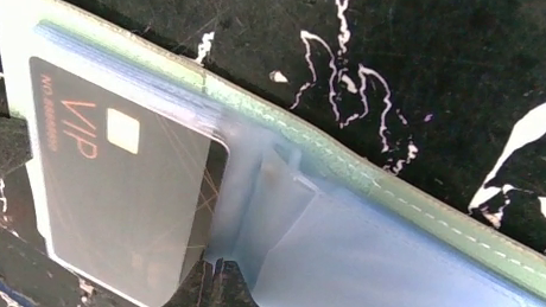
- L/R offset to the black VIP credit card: Left 2 centimetres
